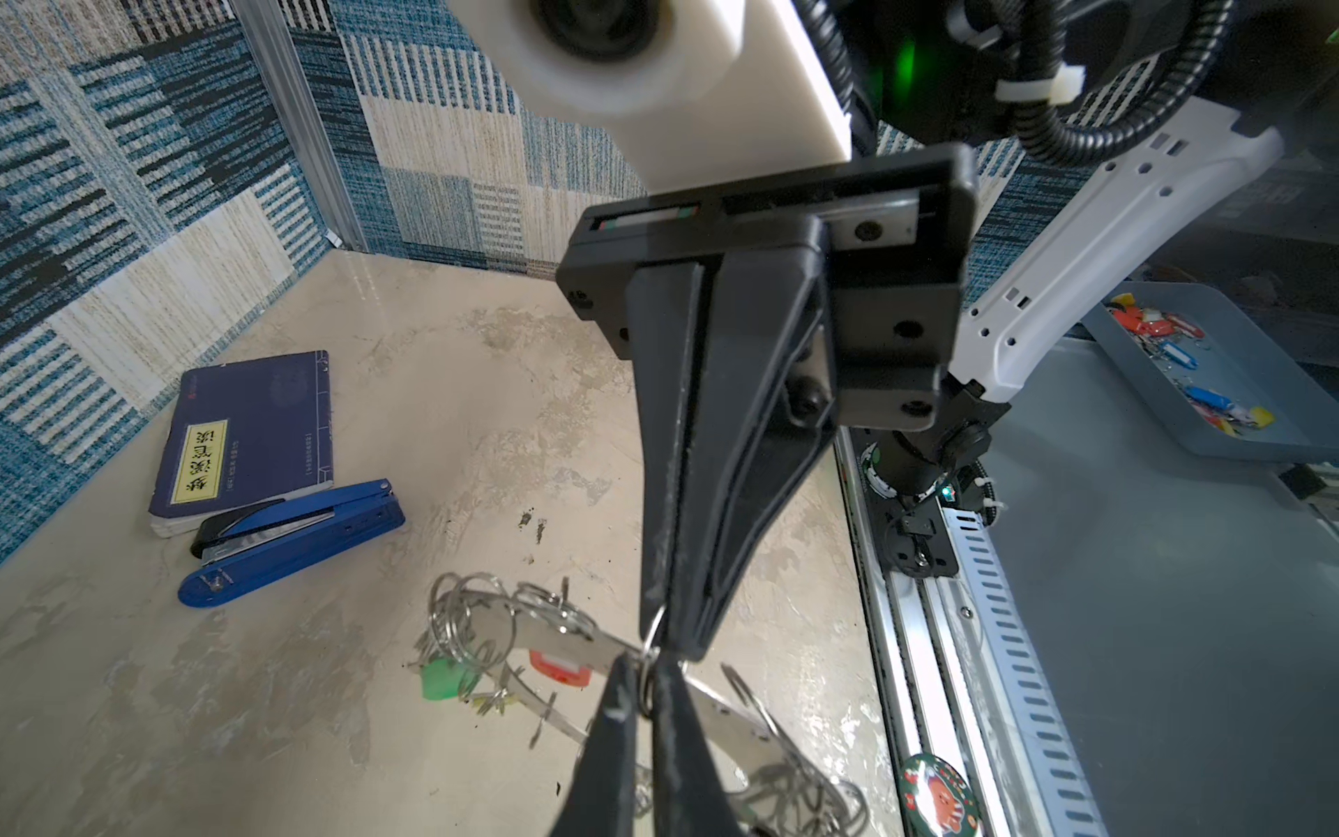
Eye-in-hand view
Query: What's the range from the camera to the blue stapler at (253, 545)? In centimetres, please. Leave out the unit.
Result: 37.8
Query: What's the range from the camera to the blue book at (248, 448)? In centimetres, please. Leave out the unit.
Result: 45.0
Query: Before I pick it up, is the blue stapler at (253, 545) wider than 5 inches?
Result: No
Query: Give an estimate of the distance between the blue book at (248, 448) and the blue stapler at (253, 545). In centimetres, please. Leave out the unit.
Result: 11.7
